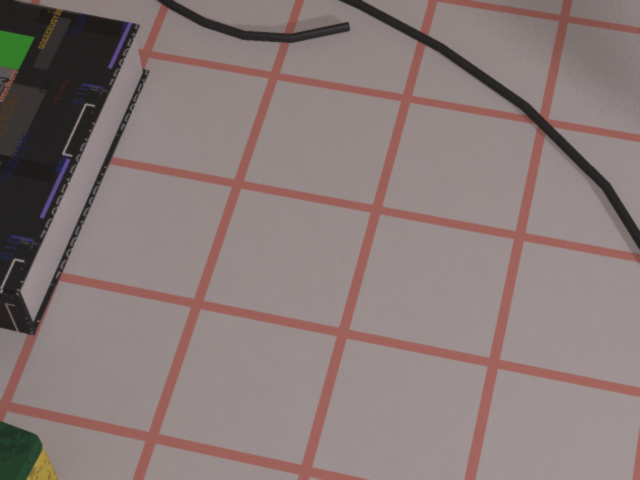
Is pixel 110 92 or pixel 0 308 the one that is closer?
pixel 0 308

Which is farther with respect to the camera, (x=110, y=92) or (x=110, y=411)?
(x=110, y=92)

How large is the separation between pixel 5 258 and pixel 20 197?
0.95 inches

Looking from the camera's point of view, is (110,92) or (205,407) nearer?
(205,407)

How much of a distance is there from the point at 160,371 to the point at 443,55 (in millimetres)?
165

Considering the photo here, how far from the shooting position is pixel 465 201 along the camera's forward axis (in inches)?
19.82

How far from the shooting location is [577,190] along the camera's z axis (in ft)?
1.654

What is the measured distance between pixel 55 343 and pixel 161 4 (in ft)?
0.502

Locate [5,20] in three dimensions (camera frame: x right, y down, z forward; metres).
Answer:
(-0.115, -0.080, 0.521)

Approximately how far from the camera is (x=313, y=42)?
0.546 meters

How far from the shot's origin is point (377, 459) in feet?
1.481

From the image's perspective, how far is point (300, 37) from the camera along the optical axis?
0.543 meters

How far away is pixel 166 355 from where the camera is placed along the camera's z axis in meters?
0.474

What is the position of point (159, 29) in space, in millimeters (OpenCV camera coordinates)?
(-62, -82, 552)

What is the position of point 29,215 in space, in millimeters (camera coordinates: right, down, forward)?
(-97, -8, 474)

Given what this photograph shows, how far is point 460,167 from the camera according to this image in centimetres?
51.1

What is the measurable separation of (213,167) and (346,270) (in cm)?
6.5

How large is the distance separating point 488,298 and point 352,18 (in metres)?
0.134

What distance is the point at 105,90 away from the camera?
1.646 ft

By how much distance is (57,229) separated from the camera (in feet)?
1.594
